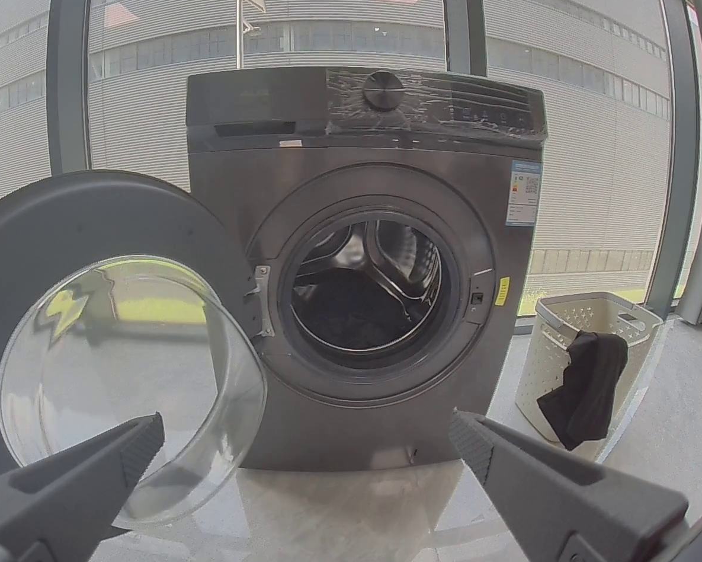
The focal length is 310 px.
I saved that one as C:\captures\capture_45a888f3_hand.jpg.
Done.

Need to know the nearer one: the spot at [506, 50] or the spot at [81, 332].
spot at [81, 332]
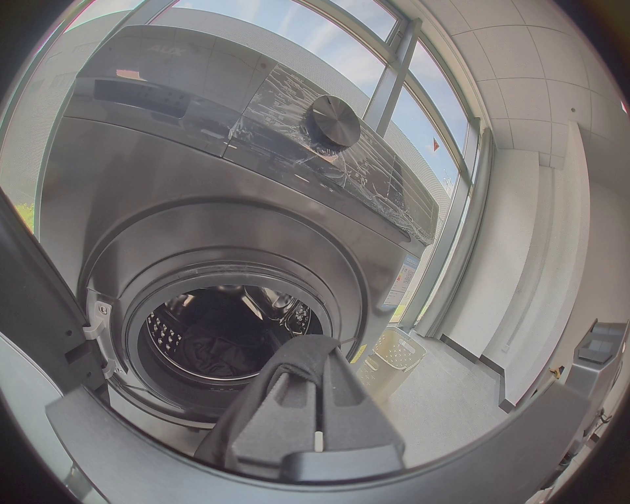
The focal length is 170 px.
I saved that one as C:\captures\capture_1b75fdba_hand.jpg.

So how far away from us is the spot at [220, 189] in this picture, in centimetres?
13.4
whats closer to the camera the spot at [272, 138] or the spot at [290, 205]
spot at [272, 138]
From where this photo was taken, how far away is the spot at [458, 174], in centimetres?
155.2
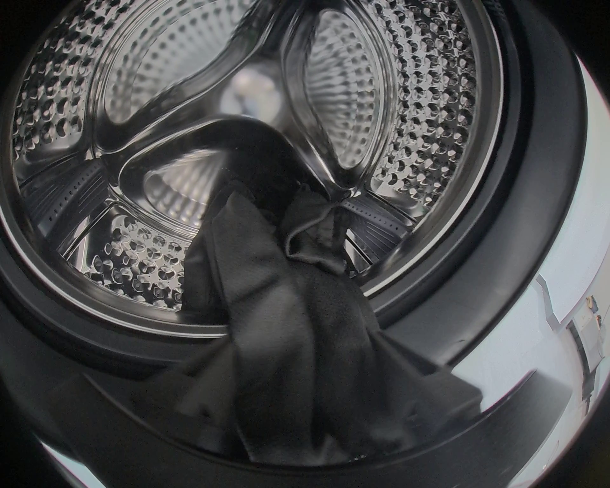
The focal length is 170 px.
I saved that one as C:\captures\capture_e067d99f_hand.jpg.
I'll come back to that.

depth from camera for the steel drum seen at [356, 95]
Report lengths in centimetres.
22.0
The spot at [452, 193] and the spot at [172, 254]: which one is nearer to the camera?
spot at [452, 193]
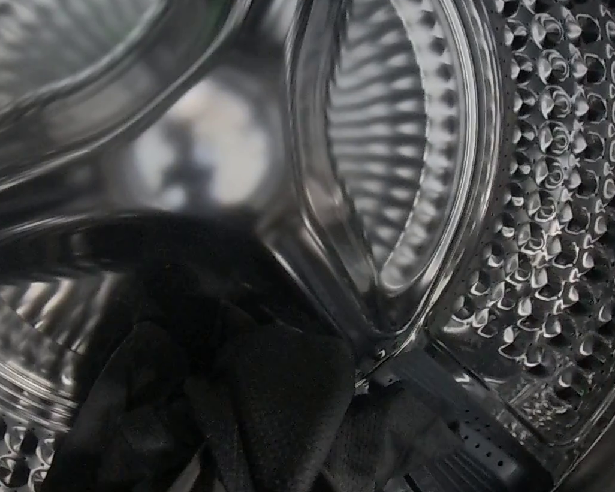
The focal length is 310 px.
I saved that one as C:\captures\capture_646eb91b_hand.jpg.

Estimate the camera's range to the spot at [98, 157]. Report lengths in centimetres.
13.9
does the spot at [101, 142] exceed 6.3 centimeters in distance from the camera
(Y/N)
Y
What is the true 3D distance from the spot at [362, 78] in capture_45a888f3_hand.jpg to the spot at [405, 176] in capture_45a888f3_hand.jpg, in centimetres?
16.1
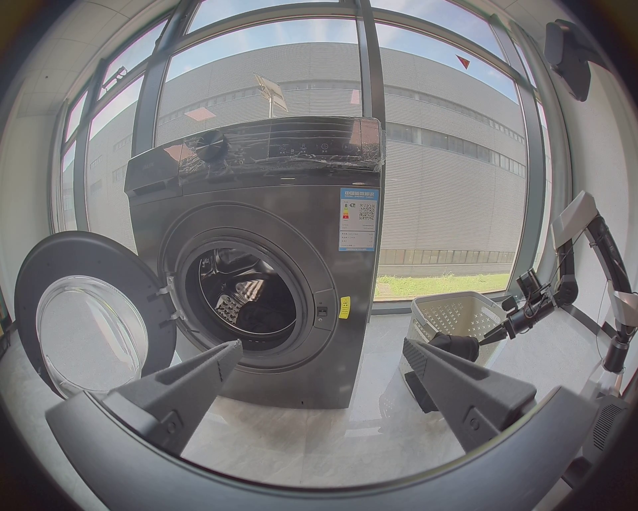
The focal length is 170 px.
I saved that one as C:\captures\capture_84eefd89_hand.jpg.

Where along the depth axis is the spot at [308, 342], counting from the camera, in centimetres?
38.5
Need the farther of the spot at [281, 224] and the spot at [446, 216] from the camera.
spot at [446, 216]
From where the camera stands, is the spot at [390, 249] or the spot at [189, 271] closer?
spot at [189, 271]
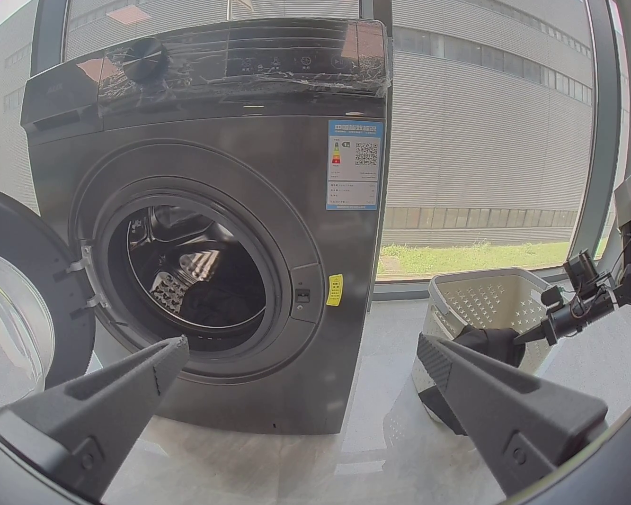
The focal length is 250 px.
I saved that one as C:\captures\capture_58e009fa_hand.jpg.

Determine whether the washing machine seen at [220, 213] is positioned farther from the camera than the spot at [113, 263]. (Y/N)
N
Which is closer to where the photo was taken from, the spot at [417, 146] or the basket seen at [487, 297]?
basket seen at [487, 297]
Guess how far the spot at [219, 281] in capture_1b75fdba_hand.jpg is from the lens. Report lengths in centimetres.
16.1
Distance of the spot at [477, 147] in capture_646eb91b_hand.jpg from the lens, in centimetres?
26.8
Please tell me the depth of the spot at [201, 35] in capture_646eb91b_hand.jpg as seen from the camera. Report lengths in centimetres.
13.8
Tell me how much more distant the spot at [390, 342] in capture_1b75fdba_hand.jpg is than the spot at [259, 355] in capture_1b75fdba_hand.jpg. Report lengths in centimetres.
45.4
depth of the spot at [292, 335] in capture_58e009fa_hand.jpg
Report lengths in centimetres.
40.4
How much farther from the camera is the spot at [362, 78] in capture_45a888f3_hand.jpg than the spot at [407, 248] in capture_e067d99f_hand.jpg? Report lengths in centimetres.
27.0
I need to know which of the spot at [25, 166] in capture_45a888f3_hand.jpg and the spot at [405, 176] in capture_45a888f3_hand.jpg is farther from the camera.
spot at [25, 166] in capture_45a888f3_hand.jpg
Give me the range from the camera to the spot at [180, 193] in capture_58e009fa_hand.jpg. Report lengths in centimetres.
29.2
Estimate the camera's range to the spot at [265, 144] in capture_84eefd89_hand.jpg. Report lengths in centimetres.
25.1
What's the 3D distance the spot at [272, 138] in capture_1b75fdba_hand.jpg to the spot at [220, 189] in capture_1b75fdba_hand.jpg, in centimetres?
6.5
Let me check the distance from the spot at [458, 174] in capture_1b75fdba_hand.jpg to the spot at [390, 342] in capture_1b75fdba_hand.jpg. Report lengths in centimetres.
205.7
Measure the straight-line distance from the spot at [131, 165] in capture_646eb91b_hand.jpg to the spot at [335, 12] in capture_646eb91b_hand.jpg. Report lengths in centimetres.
15.2
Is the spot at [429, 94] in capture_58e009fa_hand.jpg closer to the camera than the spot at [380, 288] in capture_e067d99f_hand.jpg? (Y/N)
N
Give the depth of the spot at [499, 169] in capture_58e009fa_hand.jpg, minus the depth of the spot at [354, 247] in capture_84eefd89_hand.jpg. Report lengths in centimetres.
59.4
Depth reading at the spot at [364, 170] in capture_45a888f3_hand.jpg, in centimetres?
44.7
